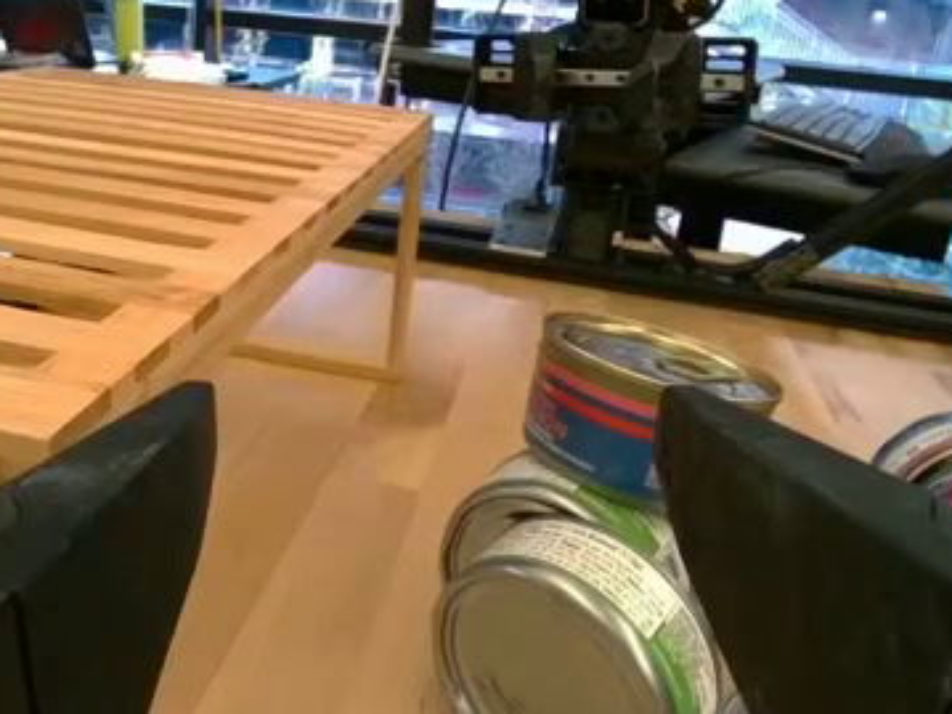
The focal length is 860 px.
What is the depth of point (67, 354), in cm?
17.1
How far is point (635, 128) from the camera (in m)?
0.674
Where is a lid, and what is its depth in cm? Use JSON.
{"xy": [611, 346], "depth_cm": 30.5}
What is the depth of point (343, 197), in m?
0.308
